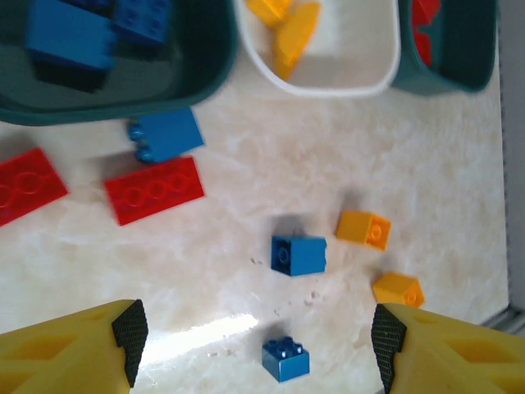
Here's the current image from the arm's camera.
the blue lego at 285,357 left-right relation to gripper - Right.
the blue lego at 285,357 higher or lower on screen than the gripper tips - Lower.
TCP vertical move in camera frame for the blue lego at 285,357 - Down.
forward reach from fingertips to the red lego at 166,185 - 140 millimetres.
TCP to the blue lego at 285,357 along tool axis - 119 millimetres.
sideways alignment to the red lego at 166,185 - 66 millimetres to the left.
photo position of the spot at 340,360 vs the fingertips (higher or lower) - Lower.
